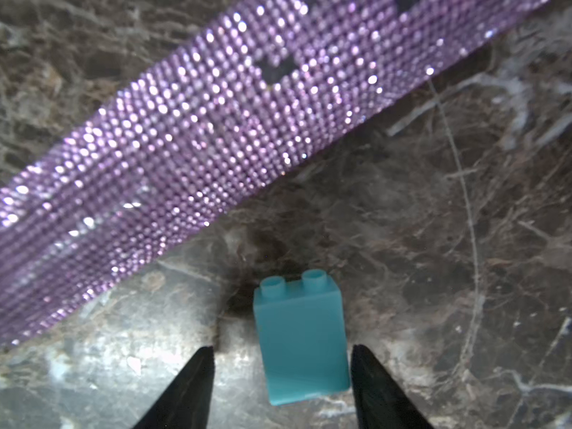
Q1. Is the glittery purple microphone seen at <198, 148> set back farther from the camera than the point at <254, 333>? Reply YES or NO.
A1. NO.

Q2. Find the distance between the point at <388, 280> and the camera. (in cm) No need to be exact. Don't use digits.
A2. Ten centimetres.

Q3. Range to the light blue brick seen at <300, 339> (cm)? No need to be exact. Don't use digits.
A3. Nine centimetres.

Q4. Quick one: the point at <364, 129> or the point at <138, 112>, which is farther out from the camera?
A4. The point at <364, 129>.

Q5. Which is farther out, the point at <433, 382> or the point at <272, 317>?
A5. The point at <433, 382>.

